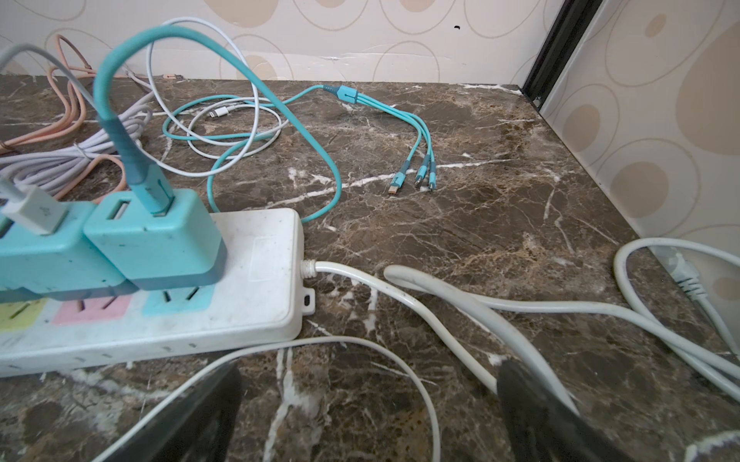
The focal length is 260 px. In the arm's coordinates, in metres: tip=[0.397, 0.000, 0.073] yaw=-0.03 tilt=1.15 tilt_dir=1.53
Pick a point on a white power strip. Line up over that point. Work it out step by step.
White power strip: at (248, 310)
Where the gripper would land: (363, 402)
Offset right in the picture ≈ -0.063 m
Offset up in the picture ≈ 0.036 m
Picture right, in the arm's axes = (cos(yaw), sin(yaw)) = (cos(-0.03), sin(-0.03)) = (1.000, -0.030)
Picture up, in the arm's axes = (-sin(yaw), cos(yaw)) = (0.030, 1.000)
Move = offset right * picture right + offset up * picture up = -0.063 * (1.000, -0.030) + 0.036 * (0.030, 1.000) = (-0.062, 0.038) m
New position = tip + move = (0.397, 0.000) + (-0.062, 0.038) = (0.335, 0.038) m
Length of the move = sqrt((-0.062)^2 + 0.038^2) = 0.073 m
Already lined up (within 0.02 m)? 0.073 >= 0.02, so no
